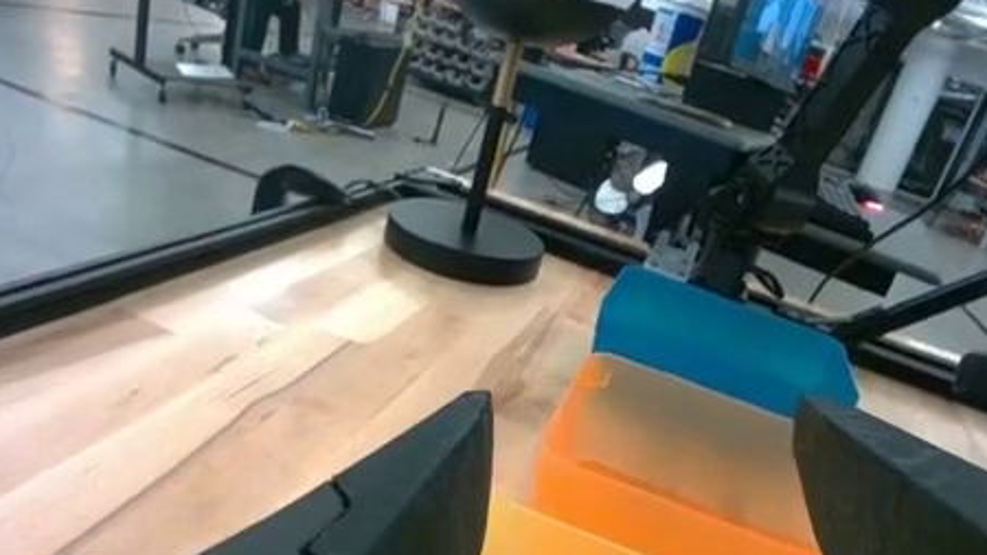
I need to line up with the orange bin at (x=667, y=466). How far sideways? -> Right by 3 cm.
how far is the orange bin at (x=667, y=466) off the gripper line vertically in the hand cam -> Down by 15 cm.
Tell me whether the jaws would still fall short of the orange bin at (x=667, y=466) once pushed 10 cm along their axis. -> Yes.
